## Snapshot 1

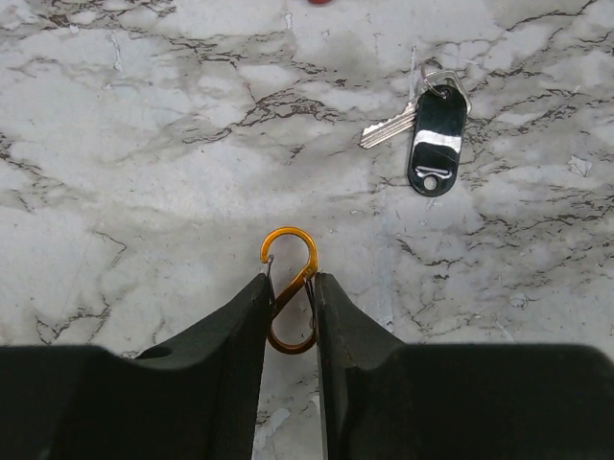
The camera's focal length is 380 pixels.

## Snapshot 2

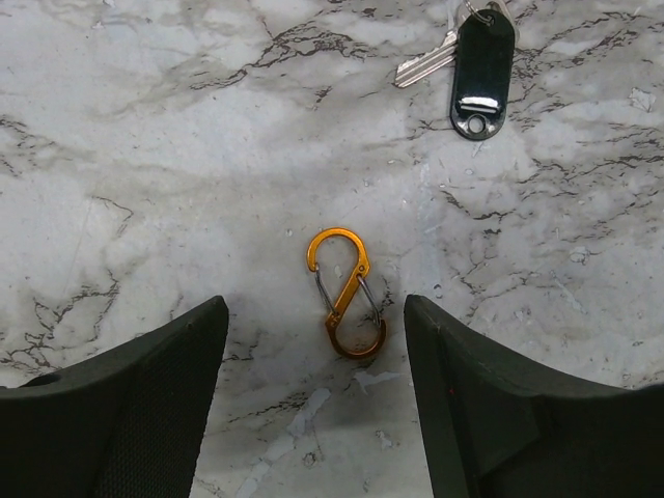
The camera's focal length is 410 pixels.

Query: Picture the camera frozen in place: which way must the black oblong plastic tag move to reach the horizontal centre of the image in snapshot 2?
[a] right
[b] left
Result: [b] left
